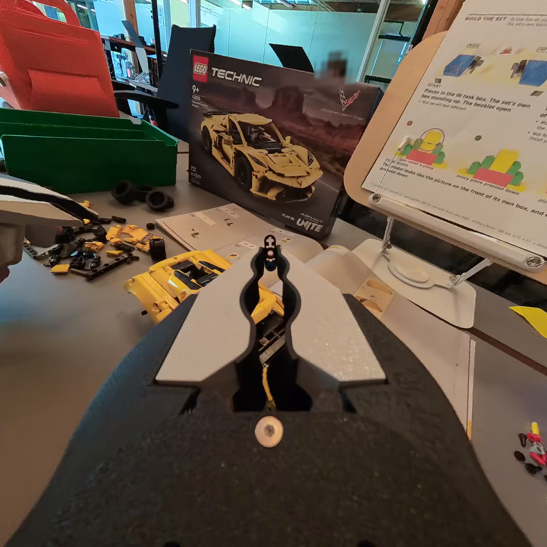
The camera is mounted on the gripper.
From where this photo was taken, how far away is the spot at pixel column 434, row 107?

Depth: 31.4 cm.

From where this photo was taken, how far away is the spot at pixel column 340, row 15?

Depth: 311.6 cm.

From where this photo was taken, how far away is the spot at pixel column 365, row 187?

Depth: 36.2 cm.

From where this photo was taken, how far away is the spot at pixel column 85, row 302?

Depth: 26.9 cm.

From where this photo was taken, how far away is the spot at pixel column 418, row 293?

Depth: 40.2 cm.

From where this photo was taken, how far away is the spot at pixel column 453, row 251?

Depth: 220.2 cm.

